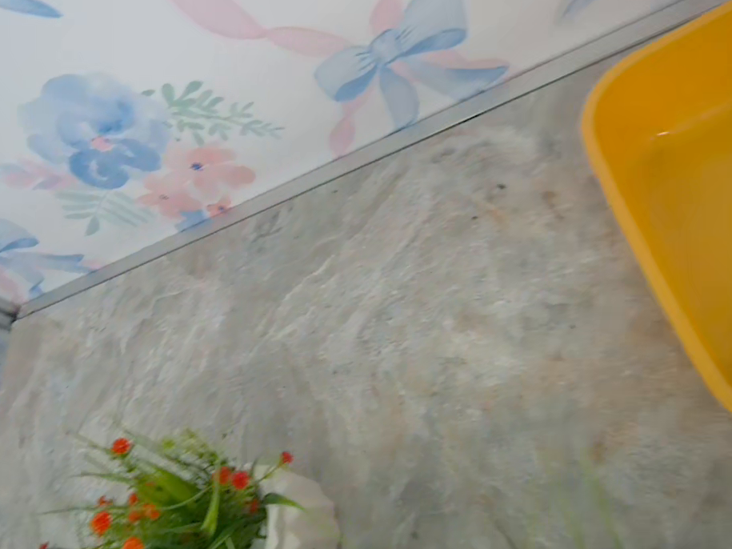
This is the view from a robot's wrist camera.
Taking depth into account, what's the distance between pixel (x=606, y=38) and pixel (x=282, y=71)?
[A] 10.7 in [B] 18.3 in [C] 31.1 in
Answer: A
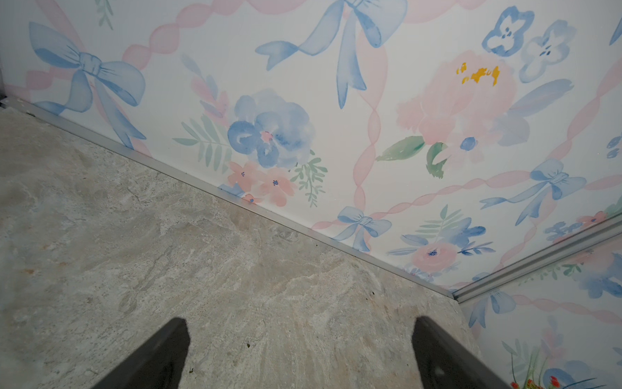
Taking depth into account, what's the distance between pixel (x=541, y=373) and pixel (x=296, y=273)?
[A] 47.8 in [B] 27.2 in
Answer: B
